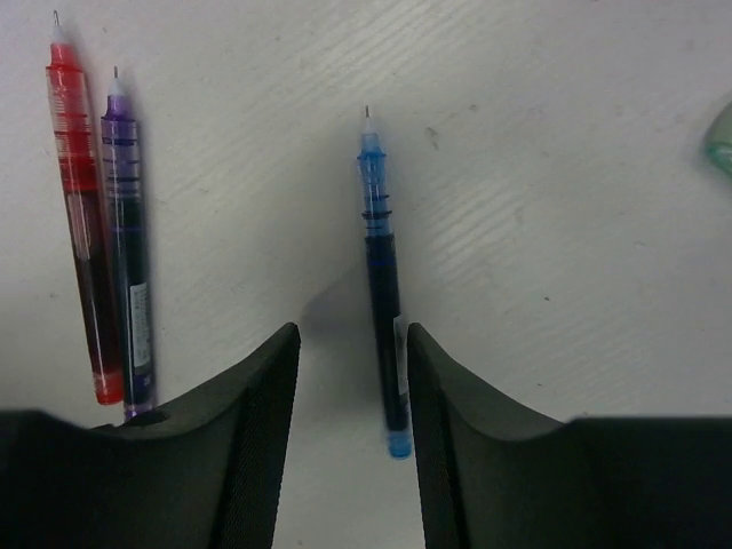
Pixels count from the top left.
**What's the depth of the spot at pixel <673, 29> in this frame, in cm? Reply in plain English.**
Along the camera's viewing axis, the spot at pixel <673, 29> is 12.7 cm out.

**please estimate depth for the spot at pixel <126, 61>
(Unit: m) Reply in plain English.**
The camera is separated from the spot at pixel <126, 61> by 0.129 m.

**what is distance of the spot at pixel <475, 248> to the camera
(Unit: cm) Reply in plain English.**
The spot at pixel <475, 248> sits 14.8 cm from the camera.

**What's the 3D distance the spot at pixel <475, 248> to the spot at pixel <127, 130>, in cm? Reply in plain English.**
Measured point to point, the spot at pixel <475, 248> and the spot at pixel <127, 130> are 11.3 cm apart.

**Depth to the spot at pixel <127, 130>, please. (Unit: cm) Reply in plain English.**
The spot at pixel <127, 130> is at a depth of 13.1 cm.

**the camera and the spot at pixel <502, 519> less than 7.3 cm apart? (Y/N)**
Y

